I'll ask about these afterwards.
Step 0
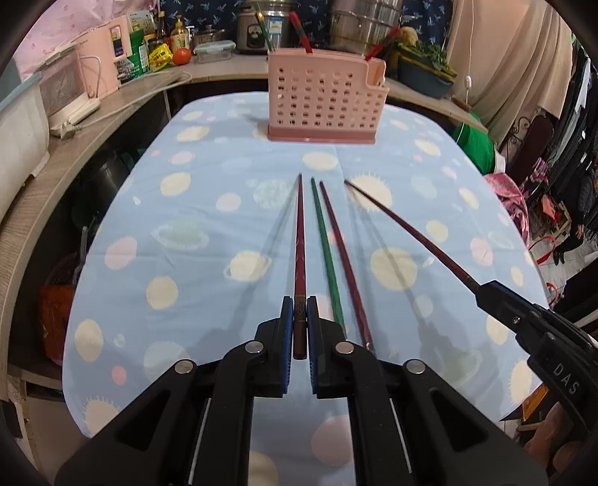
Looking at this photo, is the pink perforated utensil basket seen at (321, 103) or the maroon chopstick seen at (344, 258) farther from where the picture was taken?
The pink perforated utensil basket.
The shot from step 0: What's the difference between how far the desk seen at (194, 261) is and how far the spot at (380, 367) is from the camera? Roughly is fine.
144 mm.
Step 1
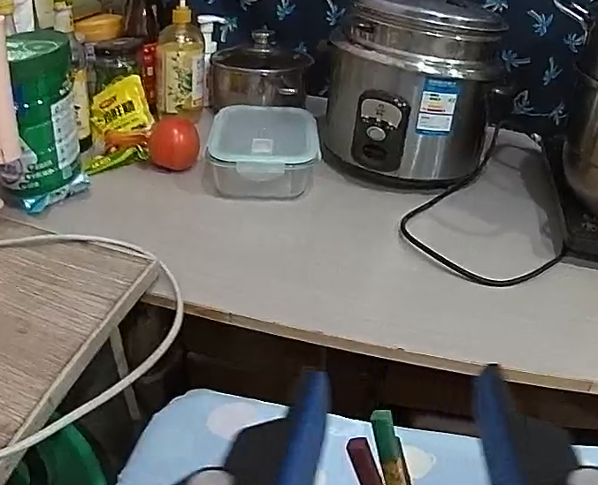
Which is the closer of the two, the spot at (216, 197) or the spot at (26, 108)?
The spot at (26, 108).
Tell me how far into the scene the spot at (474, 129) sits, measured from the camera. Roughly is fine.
723 mm.
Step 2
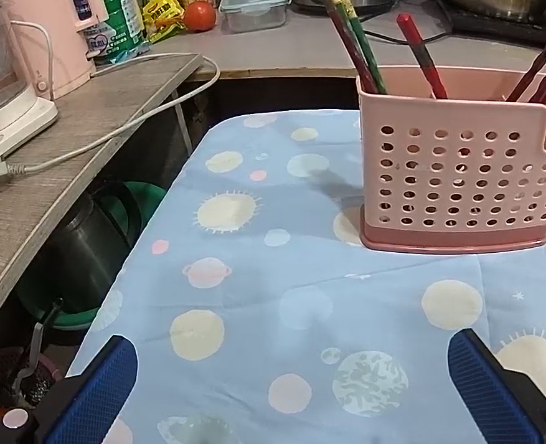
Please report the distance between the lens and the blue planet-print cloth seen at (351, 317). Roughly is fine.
284 mm.
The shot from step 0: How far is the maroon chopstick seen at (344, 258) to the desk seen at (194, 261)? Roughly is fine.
148 mm.
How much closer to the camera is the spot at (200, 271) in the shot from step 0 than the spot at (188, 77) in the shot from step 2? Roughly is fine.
406 mm.
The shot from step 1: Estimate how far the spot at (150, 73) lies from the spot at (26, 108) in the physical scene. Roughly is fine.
309 mm.
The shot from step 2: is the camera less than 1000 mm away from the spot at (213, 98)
Yes.
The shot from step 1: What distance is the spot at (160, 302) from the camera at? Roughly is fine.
541 mm.
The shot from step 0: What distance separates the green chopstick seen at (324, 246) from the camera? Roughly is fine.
231 mm.
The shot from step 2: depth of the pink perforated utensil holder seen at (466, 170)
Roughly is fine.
255 mm.
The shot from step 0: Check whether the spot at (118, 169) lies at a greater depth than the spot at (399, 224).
Yes.
